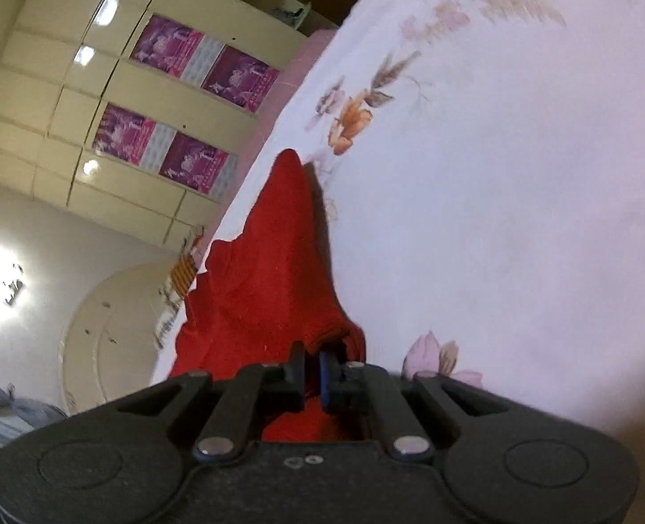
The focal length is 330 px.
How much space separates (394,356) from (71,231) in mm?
2775

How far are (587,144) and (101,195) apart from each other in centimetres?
289.4

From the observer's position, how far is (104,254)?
2.11 m

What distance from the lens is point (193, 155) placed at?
233.9cm

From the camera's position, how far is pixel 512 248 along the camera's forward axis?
9.3 centimetres

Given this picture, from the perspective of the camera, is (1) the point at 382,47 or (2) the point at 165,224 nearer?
(1) the point at 382,47

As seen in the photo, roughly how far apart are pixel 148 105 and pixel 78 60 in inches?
28.69

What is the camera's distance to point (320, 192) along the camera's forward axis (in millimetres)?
217

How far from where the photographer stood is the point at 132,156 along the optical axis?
216.9cm

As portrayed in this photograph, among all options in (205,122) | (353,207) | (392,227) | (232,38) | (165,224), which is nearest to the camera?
(392,227)

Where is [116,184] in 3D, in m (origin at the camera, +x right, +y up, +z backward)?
(-1.636, 0.632, -2.233)

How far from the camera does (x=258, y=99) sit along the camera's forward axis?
2266mm

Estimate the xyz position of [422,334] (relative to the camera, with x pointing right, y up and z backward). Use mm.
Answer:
(36, -26, -115)

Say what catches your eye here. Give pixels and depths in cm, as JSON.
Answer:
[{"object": "sheet", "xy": [502, 193], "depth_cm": 10.3}]

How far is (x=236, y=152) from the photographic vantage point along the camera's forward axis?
2.44 meters

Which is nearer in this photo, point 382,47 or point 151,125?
point 382,47

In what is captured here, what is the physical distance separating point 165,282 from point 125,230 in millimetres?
817

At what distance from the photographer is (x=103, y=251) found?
6.970 ft
